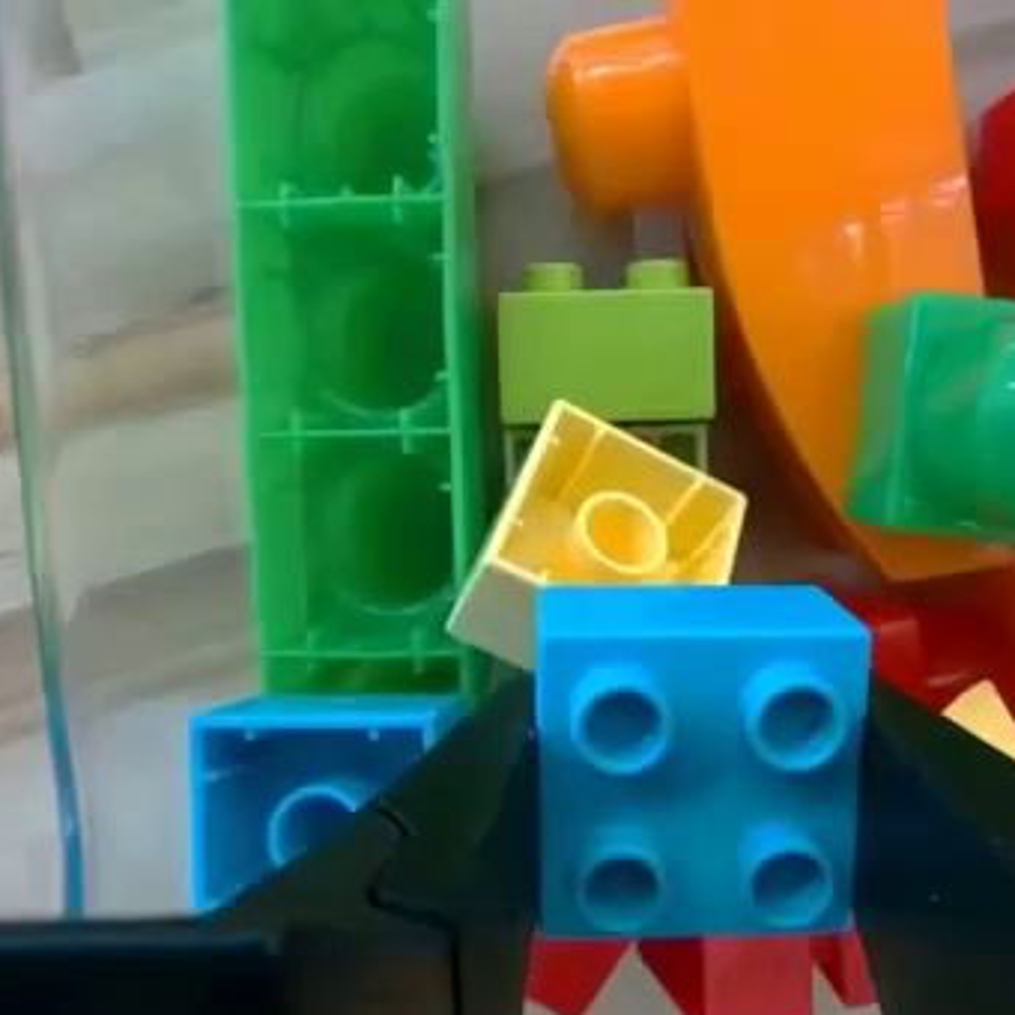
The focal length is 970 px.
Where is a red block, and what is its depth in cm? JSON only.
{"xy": [735, 980], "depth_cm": 14.1}
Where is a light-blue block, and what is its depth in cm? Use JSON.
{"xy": [697, 676], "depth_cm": 8.9}
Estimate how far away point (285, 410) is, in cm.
13.8
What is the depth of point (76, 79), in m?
0.171
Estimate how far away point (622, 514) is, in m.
0.126
